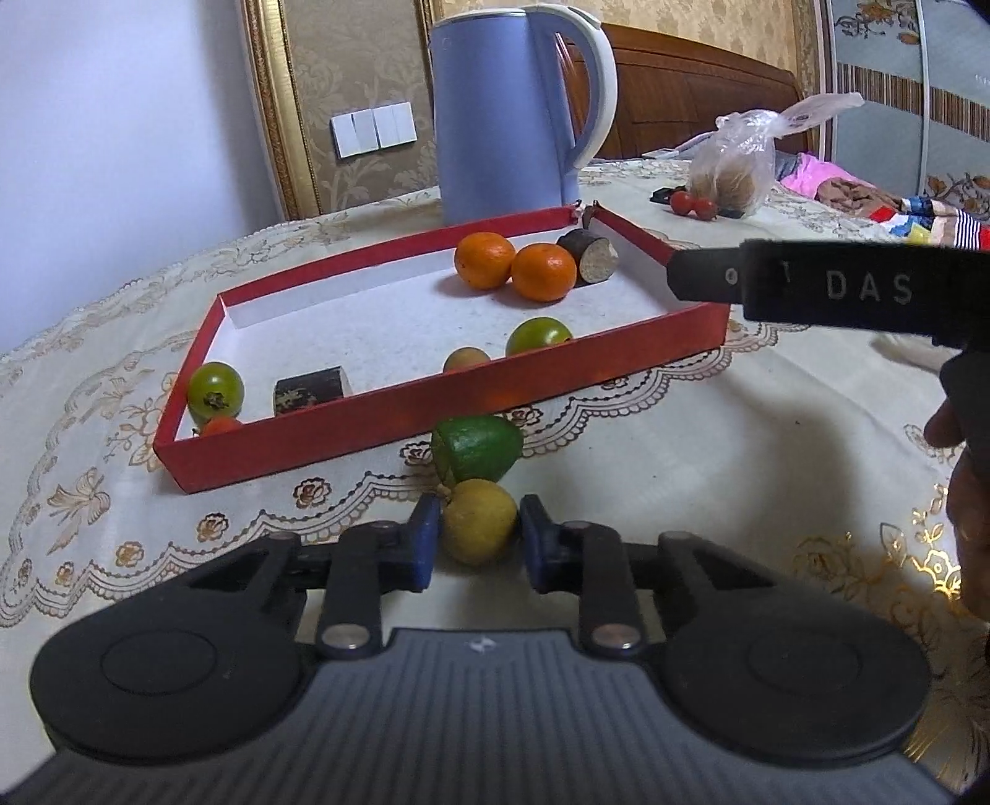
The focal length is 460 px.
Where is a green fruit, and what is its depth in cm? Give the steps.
Pixel: (479, 449)
Edges: (432, 454), (523, 443)
Span in pixels = √((523 − 432)² + (454 − 443)²) = 92 px
Physical span ≈ 3.7 cm
Depth = focal length × physical span ÷ span in pixels = 460 × 3.7 ÷ 92 = 18.5 cm
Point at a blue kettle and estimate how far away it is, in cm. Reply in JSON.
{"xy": [507, 111], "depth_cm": 36.5}
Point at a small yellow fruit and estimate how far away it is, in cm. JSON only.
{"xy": [479, 523], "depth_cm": 13.4}
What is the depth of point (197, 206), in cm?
75.4
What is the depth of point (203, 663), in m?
0.049
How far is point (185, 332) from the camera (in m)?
0.353
